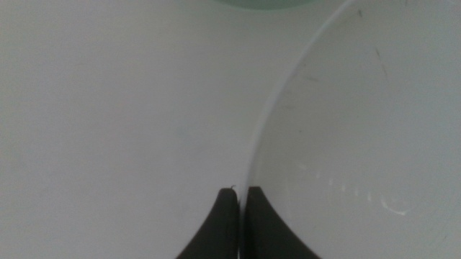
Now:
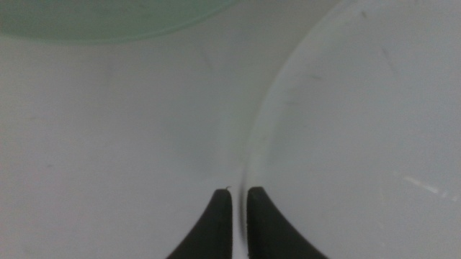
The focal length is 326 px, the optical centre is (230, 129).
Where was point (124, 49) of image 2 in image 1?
[251, 22]
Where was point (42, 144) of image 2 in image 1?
[203, 68]
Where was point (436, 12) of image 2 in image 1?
[420, 19]
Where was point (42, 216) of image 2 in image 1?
[196, 110]
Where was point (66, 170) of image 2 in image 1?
[212, 85]
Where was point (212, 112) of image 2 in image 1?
[292, 63]
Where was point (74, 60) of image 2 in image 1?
[226, 25]
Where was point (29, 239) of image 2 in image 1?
[187, 122]
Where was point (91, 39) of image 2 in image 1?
[236, 14]
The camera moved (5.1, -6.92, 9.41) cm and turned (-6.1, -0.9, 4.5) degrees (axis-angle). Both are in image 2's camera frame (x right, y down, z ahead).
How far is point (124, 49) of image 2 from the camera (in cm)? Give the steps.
Match in image 1: (251, 22)
Lens distortion: small
Corrected for the turn = (251, 22) rotated by (6.1, 0.9, -4.5) degrees = (247, -20)
Shift in x = 247 - 124 = 123 px
Pixels from centre = 247 - 230 = 17 px
Depth = (focal length × move right - pixels from centre × move ahead) / shift = (326 × 5.1 - 17 × 9.41) / 123 = (1662.6 - 159.97) / 123 = 1502.63 / 123 = 12.2 cm
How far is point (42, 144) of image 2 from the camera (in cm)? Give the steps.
Match in image 1: (203, 68)
Lens distortion: small
Corrected for the turn = (203, 68) rotated by (6.1, 0.9, -4.5) degrees = (201, 34)
Shift in x = 201 - 42 = 159 px
Pixels from centre = 201 - 230 = -29 px
Depth = (focal length × move right - pixels from centre × move ahead) / shift = (326 × 5.1 - (-29) × 9.41) / 159 = (1662.6 - (-272.89)) / 159 = 1935.49 / 159 = 12.2 cm
